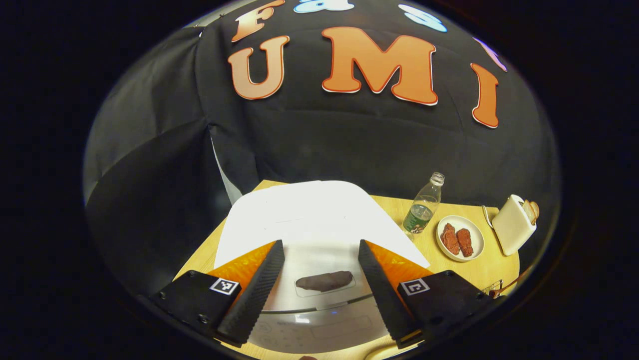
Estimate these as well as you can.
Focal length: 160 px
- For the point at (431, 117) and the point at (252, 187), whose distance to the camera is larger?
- The point at (252, 187)
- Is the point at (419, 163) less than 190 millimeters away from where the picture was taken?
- No
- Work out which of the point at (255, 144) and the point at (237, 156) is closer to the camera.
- The point at (255, 144)
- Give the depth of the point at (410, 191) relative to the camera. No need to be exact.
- 542 millimeters
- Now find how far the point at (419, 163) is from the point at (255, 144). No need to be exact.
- 694 millimeters
